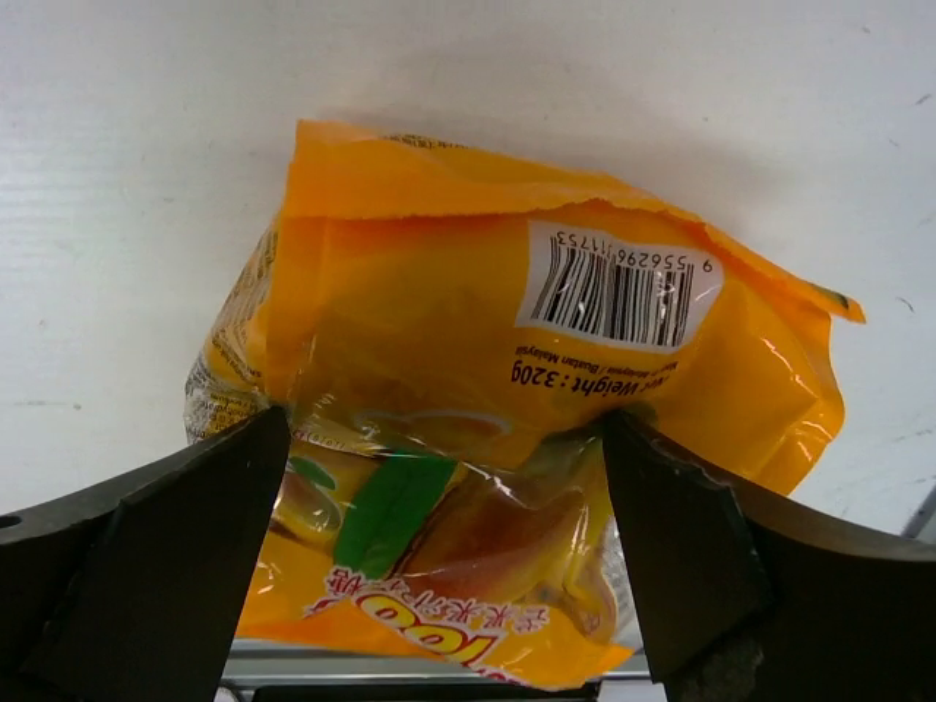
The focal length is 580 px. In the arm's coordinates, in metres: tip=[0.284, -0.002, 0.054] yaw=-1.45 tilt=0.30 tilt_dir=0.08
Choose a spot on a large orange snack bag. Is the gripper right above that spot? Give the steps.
Large orange snack bag: at (443, 303)
Going straight down, the gripper lands at: (444, 423)
Offset right in the picture ≈ 0.001 m
Offset up in the picture ≈ 0.043 m
Picture right, in the arm's axes = (cos(yaw), sin(yaw)) = (cos(-1.45), sin(-1.45)) = (0.121, -0.993)
Picture up, in the arm's axes = (-sin(yaw), cos(yaw)) = (0.993, 0.121)
Move = offset right × picture right + offset up × picture up = 0.001 × (0.121, -0.993) + 0.043 × (0.993, 0.121) = (0.043, 0.004) m
Target = tip + move = (0.284, -0.002) + (0.043, 0.004) = (0.327, 0.002) m
Distance to move = √(0.043² + 0.004²) = 0.043 m
Lined up (within 0.02 m)? 0.043 ≥ 0.02, so no
